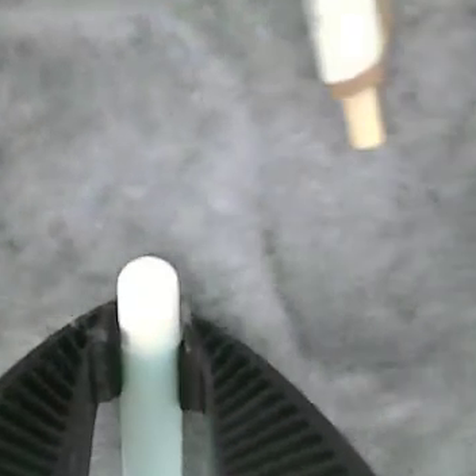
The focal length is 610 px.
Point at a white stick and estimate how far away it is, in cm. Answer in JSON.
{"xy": [149, 317], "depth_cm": 11.5}
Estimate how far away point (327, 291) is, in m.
0.12
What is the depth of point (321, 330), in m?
0.12
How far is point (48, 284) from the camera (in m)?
0.12
